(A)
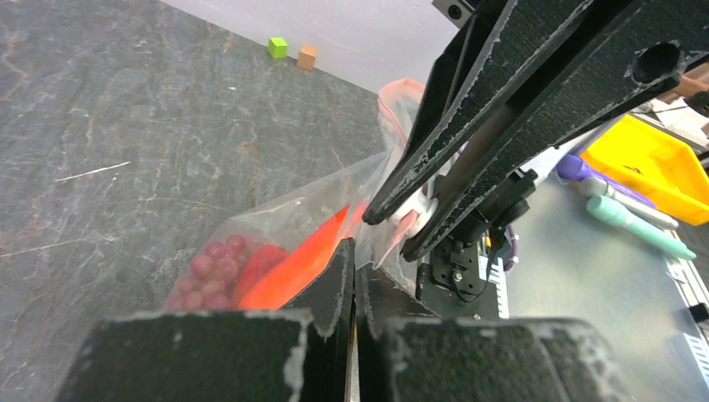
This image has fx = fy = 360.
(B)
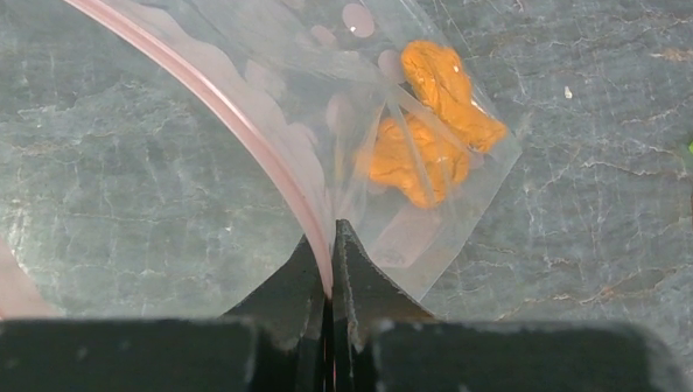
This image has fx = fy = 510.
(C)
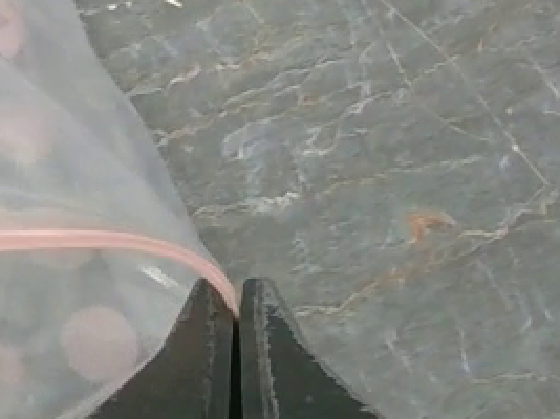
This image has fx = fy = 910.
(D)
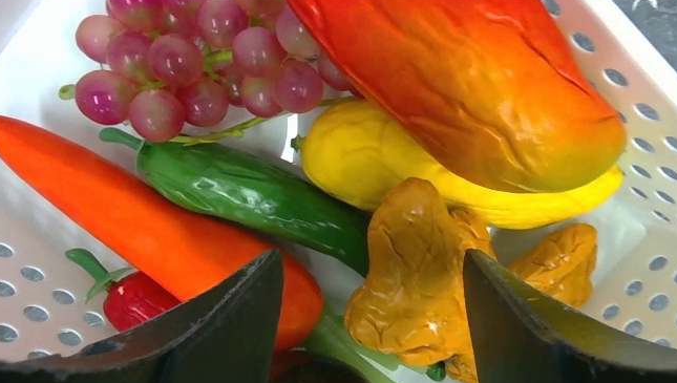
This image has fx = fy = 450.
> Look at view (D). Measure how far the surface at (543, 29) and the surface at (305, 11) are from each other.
About 65 millimetres apart.
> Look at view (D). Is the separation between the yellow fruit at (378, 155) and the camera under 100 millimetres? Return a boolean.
False
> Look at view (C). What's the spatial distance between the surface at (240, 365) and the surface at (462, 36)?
Looks like 308 millimetres.
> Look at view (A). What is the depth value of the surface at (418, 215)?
108 millimetres or so.
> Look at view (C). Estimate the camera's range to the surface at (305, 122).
364 millimetres from the camera.
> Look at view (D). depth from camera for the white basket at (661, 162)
Depth: 146 millimetres.
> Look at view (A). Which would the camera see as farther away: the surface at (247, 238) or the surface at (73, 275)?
The surface at (247, 238) is further away.
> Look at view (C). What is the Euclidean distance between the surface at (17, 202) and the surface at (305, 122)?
Around 119 millimetres.
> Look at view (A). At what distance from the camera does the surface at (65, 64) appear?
It's about 464 millimetres away.
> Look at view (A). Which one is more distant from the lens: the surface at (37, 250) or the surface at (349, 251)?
The surface at (37, 250).
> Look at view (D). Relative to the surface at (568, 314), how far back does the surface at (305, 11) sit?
The surface at (305, 11) is 43 millimetres farther back.
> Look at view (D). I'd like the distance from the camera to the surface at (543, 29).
I'd estimate 118 millimetres.
